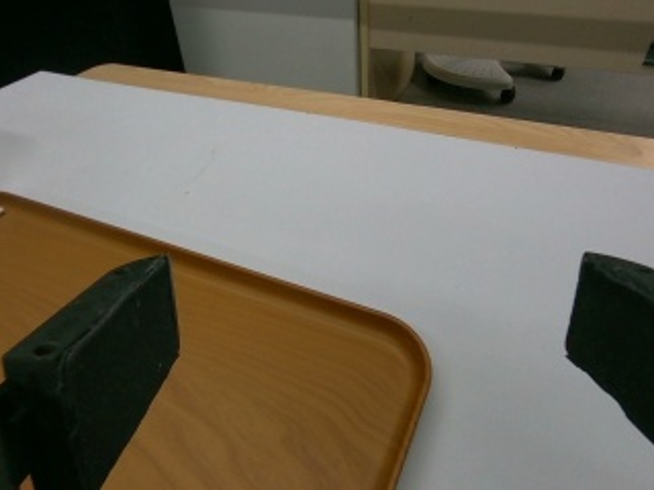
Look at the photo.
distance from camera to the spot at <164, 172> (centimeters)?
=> I'd say 37.9 cm.
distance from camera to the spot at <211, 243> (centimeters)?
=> I'd say 30.5 cm.
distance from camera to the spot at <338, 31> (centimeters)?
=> I'd say 135.4 cm.
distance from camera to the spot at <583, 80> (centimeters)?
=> I'd say 176.2 cm.
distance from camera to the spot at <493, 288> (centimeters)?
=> I'd say 25.8 cm.
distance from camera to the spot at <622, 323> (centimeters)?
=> I'd say 7.9 cm.
